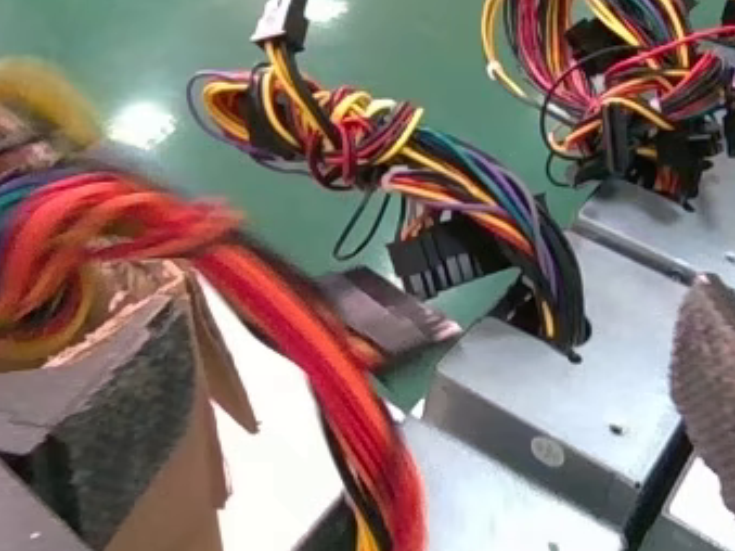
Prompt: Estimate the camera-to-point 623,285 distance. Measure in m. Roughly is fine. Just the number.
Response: 0.3

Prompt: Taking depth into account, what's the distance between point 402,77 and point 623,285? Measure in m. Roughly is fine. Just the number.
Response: 1.9

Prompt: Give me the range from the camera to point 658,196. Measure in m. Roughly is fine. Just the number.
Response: 0.3

